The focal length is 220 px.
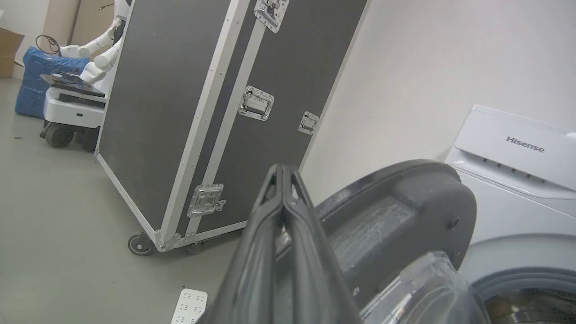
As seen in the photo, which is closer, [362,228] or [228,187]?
[362,228]

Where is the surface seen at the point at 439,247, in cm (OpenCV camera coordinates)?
(15.4, 9.2, 21.7)

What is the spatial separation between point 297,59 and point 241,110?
32.4cm

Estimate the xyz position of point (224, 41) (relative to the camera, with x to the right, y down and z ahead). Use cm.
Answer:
(-18.4, -34.3, 64.6)

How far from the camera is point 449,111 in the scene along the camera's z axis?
877 mm

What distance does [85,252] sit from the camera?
0.800 m

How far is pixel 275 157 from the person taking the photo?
1020 mm

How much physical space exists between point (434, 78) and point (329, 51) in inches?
18.42

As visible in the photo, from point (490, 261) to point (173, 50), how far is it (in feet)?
3.564

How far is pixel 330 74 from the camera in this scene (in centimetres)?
108.9

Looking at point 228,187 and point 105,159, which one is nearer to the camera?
point 228,187

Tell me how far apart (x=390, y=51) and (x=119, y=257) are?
1.472 m

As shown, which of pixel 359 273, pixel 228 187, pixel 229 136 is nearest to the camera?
pixel 359 273

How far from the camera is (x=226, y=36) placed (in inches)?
25.33

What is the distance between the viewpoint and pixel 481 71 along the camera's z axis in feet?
2.688

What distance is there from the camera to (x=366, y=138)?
1071 millimetres

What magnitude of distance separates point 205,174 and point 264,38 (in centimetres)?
51.2

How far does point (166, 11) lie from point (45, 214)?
100.8cm

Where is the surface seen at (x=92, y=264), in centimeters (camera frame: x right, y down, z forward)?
(-70.6, 39.3, 76.5)

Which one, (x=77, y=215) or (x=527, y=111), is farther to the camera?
(x=77, y=215)

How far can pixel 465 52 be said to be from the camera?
856 millimetres

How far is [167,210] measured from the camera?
0.760 metres

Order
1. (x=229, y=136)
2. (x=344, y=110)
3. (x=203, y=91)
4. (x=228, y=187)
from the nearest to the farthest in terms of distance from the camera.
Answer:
(x=203, y=91) → (x=229, y=136) → (x=228, y=187) → (x=344, y=110)
